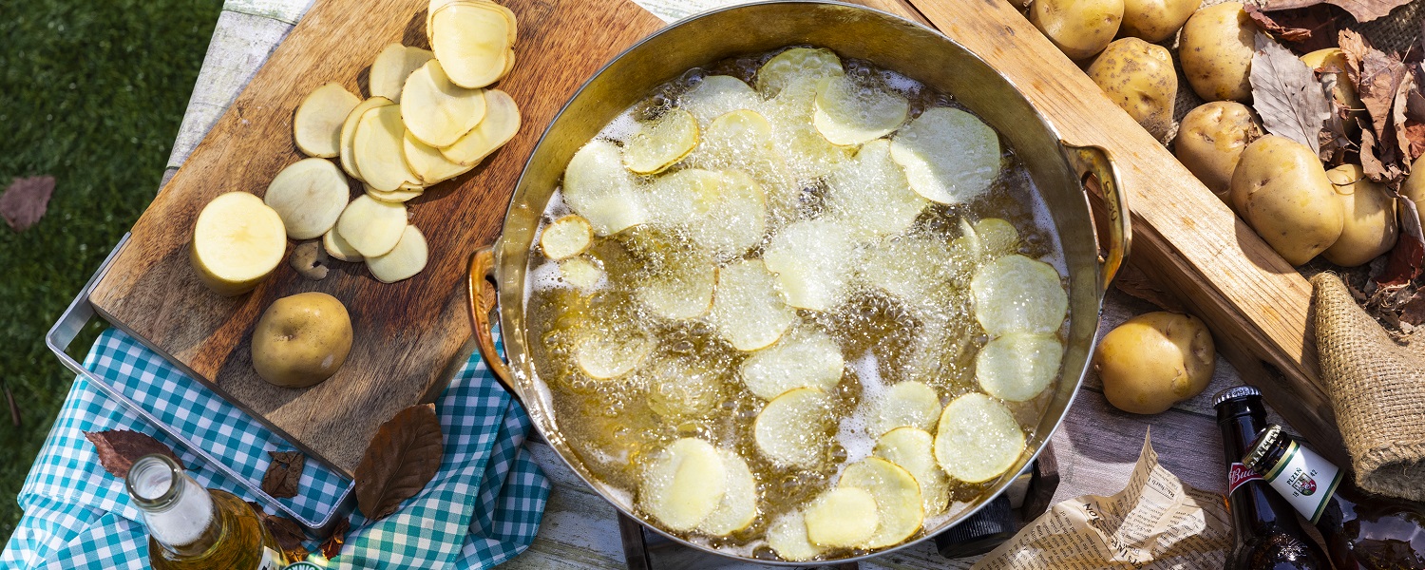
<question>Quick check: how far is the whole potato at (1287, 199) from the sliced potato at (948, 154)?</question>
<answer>8.0 inches</answer>
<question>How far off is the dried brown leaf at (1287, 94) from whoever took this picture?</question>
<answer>27.9 inches</answer>
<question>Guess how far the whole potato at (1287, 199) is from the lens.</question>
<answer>25.9 inches</answer>
